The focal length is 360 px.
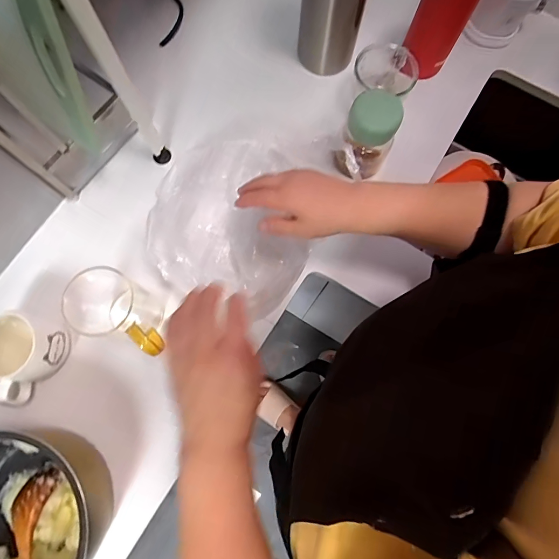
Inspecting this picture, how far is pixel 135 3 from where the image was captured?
0.77 metres

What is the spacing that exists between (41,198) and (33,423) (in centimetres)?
30.6

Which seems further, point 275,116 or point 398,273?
point 275,116

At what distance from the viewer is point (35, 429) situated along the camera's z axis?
0.47 meters

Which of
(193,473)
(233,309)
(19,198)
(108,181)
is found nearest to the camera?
(193,473)

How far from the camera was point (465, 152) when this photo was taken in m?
0.76

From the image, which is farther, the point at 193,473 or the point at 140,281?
the point at 140,281

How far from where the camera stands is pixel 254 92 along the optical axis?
22.97 inches

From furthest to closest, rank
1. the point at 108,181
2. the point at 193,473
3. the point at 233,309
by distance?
the point at 108,181 > the point at 233,309 > the point at 193,473

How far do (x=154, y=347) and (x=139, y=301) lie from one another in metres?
0.12

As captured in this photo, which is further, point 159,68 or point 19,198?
point 159,68

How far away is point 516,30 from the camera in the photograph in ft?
2.02

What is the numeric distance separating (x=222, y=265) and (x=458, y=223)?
0.31 m

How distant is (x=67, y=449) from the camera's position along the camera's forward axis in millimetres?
471

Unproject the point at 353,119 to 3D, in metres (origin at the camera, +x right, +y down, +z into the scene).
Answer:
(0.094, -0.204, 0.463)

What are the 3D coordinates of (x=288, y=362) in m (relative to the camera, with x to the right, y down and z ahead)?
(0.030, 0.285, 1.249)

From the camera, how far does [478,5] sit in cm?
53.3

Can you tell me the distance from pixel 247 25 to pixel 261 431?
1121 millimetres

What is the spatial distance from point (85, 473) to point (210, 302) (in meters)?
0.32

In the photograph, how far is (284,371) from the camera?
125.2cm

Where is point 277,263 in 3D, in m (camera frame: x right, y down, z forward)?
(-0.002, -0.022, 0.507)

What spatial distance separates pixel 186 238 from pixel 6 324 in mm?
244

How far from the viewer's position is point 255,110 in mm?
594
